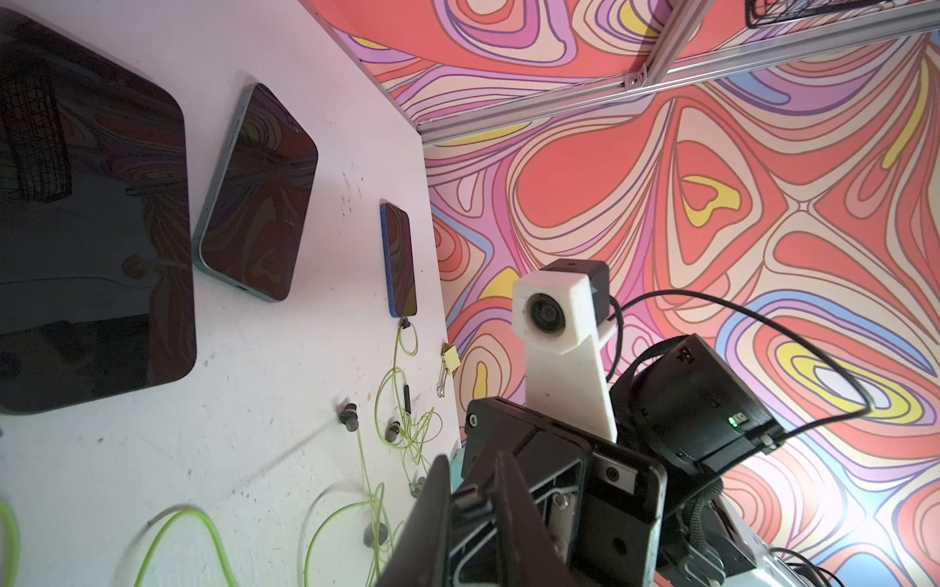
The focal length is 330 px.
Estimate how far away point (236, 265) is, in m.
0.214
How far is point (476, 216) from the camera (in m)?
0.703
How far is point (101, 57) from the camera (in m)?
0.155
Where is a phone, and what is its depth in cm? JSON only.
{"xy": [246, 245], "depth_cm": 22.3}
